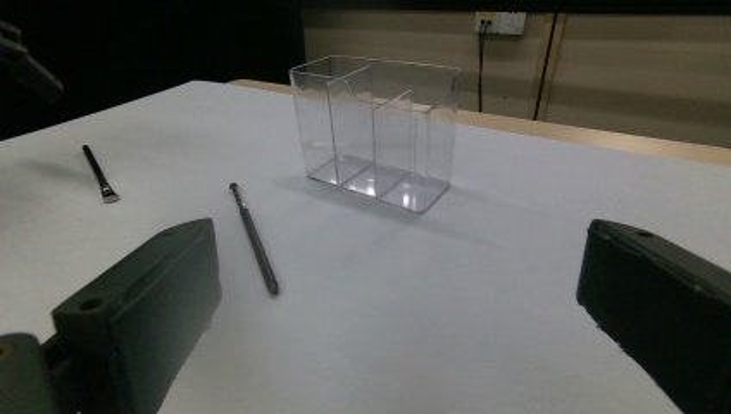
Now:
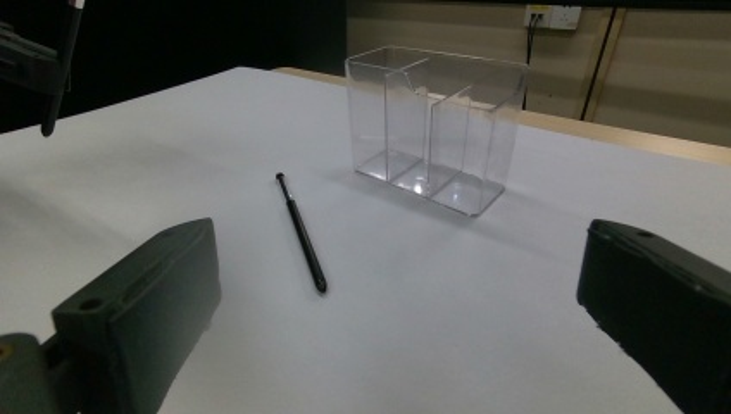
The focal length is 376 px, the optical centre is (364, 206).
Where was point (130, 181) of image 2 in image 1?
[78, 200]
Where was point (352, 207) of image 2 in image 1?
[305, 212]
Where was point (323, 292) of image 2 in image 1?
[275, 295]
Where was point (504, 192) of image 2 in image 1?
[449, 189]
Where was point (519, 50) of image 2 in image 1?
[472, 55]
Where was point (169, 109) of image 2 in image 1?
[120, 125]
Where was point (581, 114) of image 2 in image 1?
[534, 114]
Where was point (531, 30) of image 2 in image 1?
[482, 35]
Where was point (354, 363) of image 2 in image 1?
[305, 359]
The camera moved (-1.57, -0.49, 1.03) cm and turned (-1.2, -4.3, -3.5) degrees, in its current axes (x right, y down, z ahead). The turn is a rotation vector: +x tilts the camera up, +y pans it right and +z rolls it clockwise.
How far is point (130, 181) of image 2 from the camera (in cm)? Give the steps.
In image 1: (78, 200)
Lens distortion: small
Corrected for the turn = (78, 200) rotated by (1.2, 4.3, 3.5) degrees = (121, 177)
Shift in x = 121 - 130 = -9 px, too small to triangulate
Estimated depth ≈ 35.1 cm
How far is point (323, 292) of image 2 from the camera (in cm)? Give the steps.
In image 1: (275, 295)
Lens distortion: small
Corrected for the turn = (275, 295) rotated by (1.2, 4.3, 3.5) degrees = (300, 281)
Shift in x = 300 - 323 = -23 px
Pixels from centre = 300 - 364 = -64 px
Depth = (focal length × move right - pixels from centre × move ahead) / shift = (376 × (-1.57) - (-64) × 1.03) / (-23) = (-590.32 - (-65.92)) / (-23) = -524.4 / (-23) = 22.8 cm
